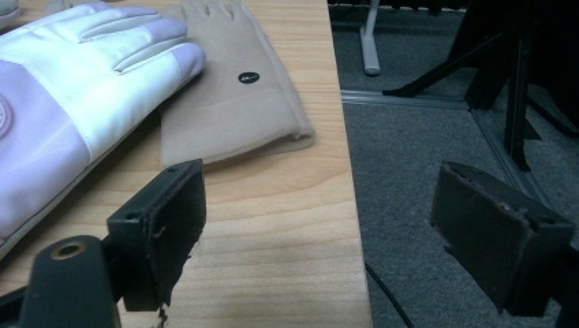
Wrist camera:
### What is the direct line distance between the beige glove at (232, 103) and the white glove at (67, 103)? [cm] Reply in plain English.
Going straight from the beige glove at (232, 103) to the white glove at (67, 103) covers 8.3 centimeters.

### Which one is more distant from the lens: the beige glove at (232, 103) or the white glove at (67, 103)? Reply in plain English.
Of the two, the beige glove at (232, 103) and the white glove at (67, 103), the farther is the beige glove.

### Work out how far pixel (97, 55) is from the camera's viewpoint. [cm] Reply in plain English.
Pixel (97, 55) appears at a camera distance of 15.5 centimeters.

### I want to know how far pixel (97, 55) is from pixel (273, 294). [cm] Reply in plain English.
The distance separating pixel (97, 55) and pixel (273, 294) is roughly 14.9 centimeters.

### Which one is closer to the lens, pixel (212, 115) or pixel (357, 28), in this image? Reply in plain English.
For pixel (212, 115) versus pixel (357, 28), closer to the camera is pixel (212, 115).

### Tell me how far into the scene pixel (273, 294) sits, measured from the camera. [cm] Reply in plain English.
Relative to the camera, pixel (273, 294) sits at a depth of 11.6 centimeters.

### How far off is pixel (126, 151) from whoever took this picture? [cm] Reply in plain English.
Measured from the camera, pixel (126, 151) is 16.8 centimeters away.

